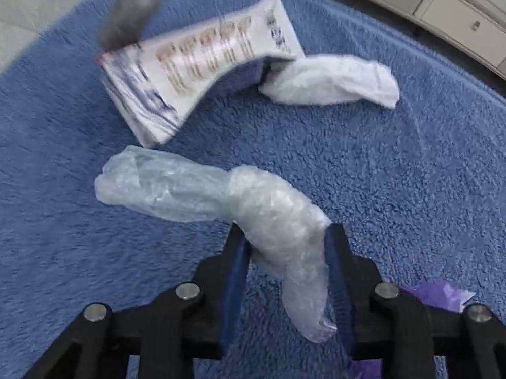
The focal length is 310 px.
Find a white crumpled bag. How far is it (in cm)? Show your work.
Pixel: (333, 80)
Opposite edges: (328, 105), (330, 54)
Size in the image = sqrt((330 - 328)**2 + (105 - 54)**2) = 51 px
Real size ~ 3.8 cm
Distance = focal length * real size / size in the image = 310 * 3.8 / 51 = 23.1 cm
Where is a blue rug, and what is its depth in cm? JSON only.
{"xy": [394, 164], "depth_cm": 22.2}
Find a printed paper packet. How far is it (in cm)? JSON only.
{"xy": [201, 58], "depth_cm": 16.6}
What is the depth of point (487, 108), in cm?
34.1
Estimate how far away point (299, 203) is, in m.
0.113
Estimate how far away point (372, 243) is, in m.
0.178
